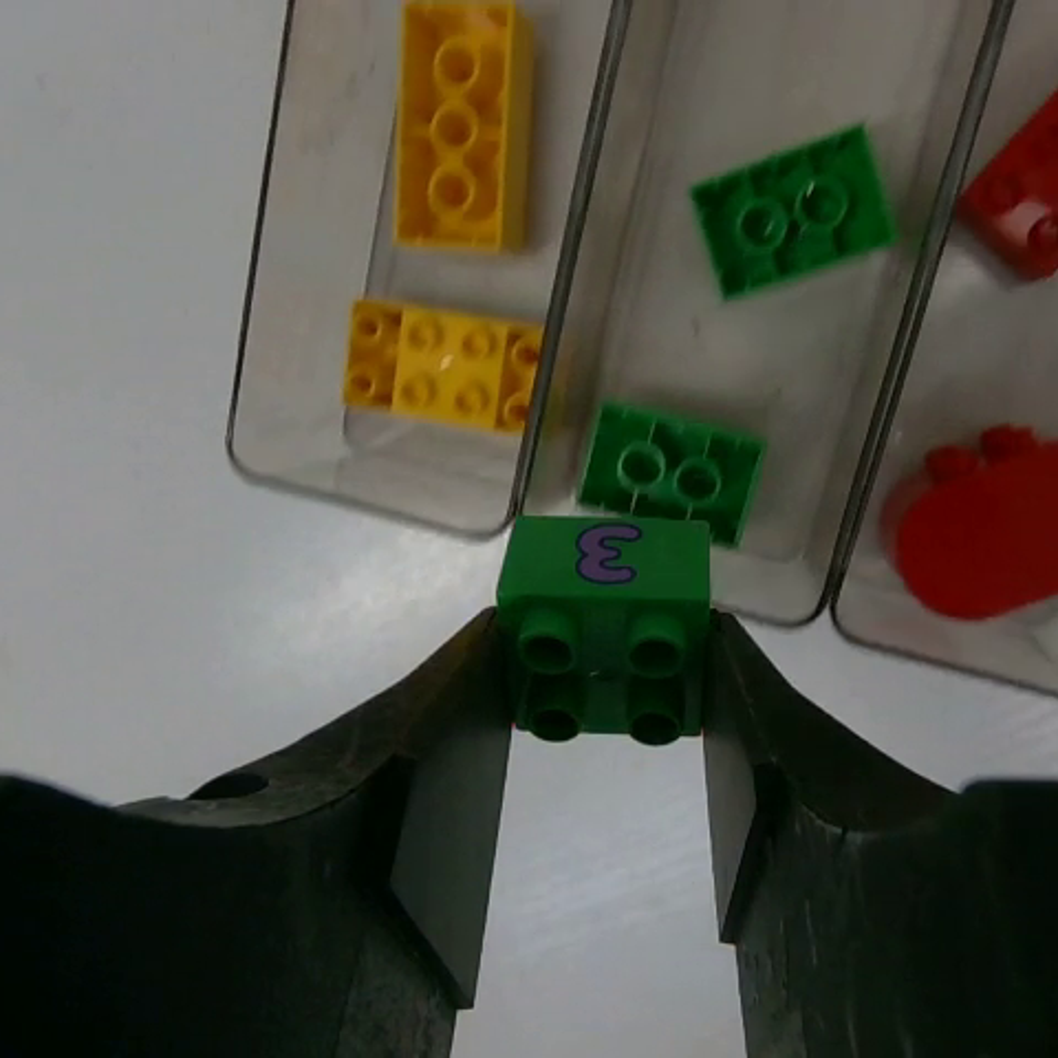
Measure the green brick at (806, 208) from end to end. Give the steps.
Real size: about 4.6 cm
Edges: (709, 242), (880, 183)
Size in pixels = sqrt((880 - 709)^2 + (242 - 183)^2) = 181 px
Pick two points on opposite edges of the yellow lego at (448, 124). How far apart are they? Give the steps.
Real size: about 3.7 cm
Edges: (396, 122), (531, 129)
Size in pixels = sqrt((531 - 396)^2 + (129 - 122)^2) = 135 px
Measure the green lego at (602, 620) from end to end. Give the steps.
Real size: about 3.4 cm
Edges: (600, 731), (604, 518)
Size in pixels = sqrt((604 - 600)^2 + (731 - 518)^2) = 213 px
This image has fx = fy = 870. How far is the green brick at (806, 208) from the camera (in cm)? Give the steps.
Distance = focal length * real size / size in pixels = 870 * 4.6 / 181 = 22.1 cm
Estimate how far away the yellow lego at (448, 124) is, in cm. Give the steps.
Distance = focal length * real size / size in pixels = 870 * 3.7 / 135 = 23.8 cm
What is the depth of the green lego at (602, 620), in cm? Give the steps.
Distance = focal length * real size / size in pixels = 870 * 3.4 / 213 = 13.9 cm
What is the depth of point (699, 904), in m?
0.289
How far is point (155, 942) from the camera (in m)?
0.046
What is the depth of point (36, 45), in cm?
27.0
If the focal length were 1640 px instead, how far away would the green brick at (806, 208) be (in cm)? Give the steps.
Distance = focal length * real size / size in pixels = 1640 * 4.6 / 181 = 41.7 cm
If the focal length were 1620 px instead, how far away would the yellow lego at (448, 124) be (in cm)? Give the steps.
Distance = focal length * real size / size in pixels = 1620 * 3.7 / 135 = 44.4 cm
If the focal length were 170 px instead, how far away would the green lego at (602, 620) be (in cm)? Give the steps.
Distance = focal length * real size / size in pixels = 170 * 3.4 / 213 = 2.7 cm
